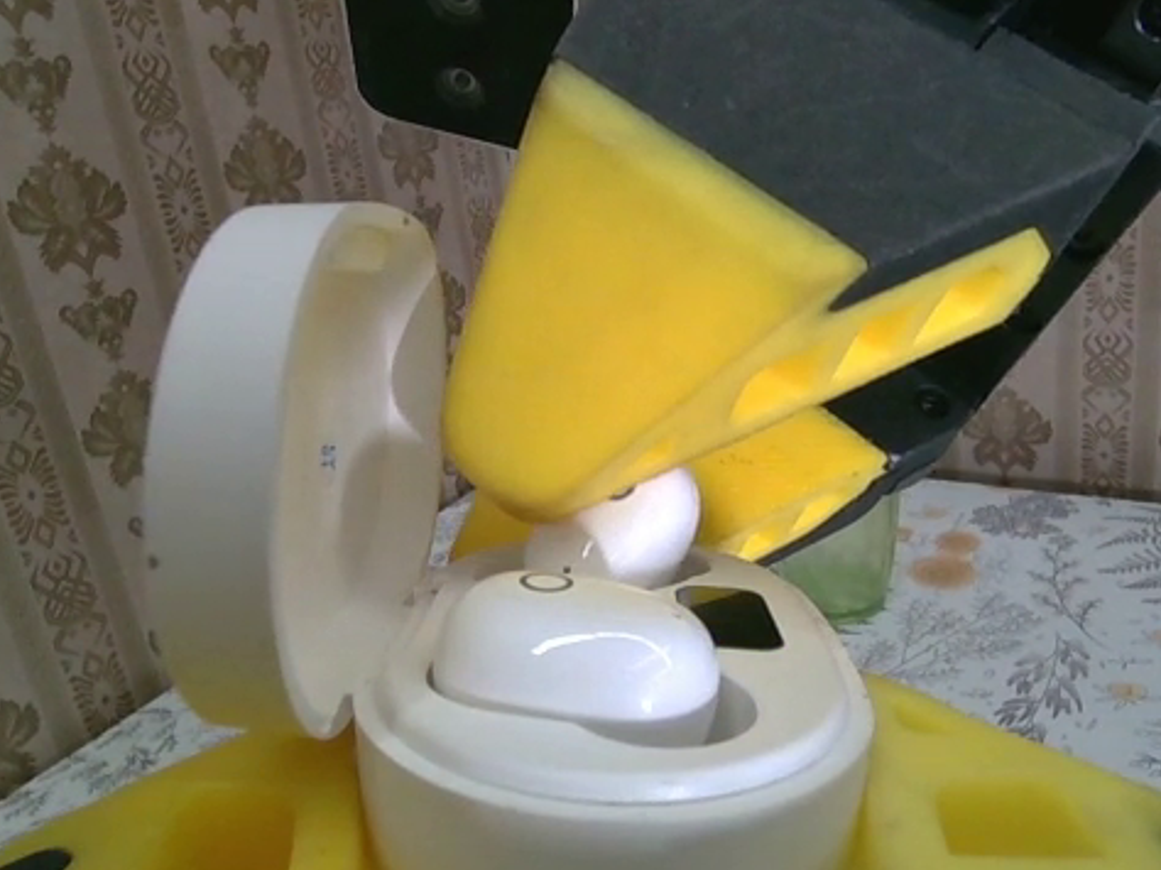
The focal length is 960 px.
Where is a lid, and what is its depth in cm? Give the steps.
Pixel: (295, 591)
Edge pixels: (287, 730), (300, 204)
Apparent size = √((300 − 287)² + (730 − 204)²) = 526 px
Physical size ≈ 4.0 cm
Depth = focal length × physical size / apparent size = 960 × 4.0 / 526 = 7.3 cm
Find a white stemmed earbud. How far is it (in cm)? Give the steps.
Pixel: (596, 653)
Edge pixels: (447, 622), (719, 683)
Apparent size = √((719 − 447)² + (683 − 622)²) = 279 px
Physical size ≈ 2.1 cm
Depth = focal length × physical size / apparent size = 960 × 2.1 / 279 = 7.2 cm
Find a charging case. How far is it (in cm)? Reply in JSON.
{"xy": [540, 844], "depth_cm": 6.2}
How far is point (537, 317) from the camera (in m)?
0.088
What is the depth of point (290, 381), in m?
0.068
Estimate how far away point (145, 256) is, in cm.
58.6
